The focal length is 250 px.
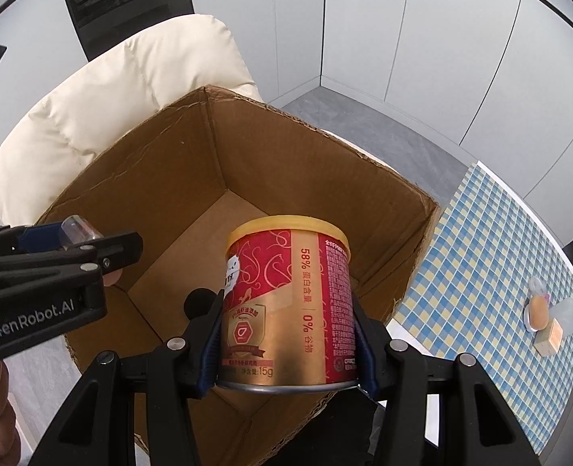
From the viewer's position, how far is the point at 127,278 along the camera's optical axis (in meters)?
0.332

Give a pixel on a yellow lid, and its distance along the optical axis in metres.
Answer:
(288,224), 0.090 metres

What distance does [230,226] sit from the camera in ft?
1.313

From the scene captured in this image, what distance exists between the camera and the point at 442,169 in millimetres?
1008

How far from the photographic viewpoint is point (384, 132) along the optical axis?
1119 millimetres

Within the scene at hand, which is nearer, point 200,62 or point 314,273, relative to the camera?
point 314,273

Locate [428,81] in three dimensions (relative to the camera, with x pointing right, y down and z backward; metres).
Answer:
(0.667, -0.711, -0.861)

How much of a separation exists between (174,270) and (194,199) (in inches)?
4.67

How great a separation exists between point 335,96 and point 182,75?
1.198 metres

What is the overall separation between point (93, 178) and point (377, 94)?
1.349 metres

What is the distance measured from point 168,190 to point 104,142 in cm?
15.3

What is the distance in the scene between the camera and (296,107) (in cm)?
122.7

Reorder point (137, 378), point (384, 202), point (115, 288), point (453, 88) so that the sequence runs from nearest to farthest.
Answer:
1. point (137, 378)
2. point (384, 202)
3. point (115, 288)
4. point (453, 88)

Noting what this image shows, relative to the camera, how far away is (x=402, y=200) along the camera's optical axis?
0.198 meters

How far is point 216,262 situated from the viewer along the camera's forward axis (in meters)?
0.371

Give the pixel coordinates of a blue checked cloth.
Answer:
(500, 269)

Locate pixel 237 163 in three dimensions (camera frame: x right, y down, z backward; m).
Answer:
(-0.071, -0.101, -0.344)

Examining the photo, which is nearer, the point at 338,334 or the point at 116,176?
the point at 338,334

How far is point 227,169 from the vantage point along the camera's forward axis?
38.0cm
